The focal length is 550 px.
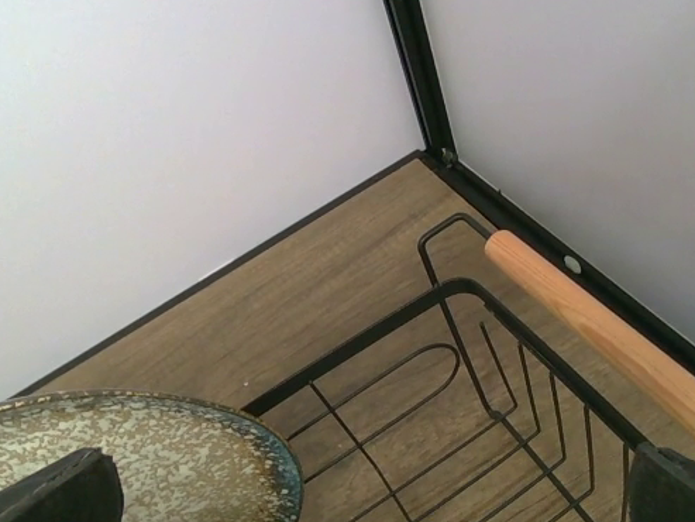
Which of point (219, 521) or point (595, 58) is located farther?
point (595, 58)

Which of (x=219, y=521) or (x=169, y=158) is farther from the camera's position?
(x=169, y=158)

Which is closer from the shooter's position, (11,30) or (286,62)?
(11,30)

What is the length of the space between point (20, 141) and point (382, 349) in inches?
15.75

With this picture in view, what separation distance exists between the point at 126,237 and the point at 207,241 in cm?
9.4

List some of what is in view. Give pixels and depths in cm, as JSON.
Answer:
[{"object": "grey speckled plate", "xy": [198, 484], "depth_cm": 32.0}]

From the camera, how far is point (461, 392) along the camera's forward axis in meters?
0.455

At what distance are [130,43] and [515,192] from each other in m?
0.429

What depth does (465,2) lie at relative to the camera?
1.680ft

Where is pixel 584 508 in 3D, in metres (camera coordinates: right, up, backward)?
(0.163, -0.170, -0.365)

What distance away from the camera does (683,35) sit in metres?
0.318

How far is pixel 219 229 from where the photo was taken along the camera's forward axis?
68.1cm

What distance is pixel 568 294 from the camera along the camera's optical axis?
0.262 m

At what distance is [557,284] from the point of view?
0.870 ft

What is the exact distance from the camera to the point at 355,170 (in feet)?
2.345

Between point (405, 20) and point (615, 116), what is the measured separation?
286 millimetres

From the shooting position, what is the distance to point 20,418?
24.1cm

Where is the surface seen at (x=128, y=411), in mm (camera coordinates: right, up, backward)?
(-105, -72, -264)
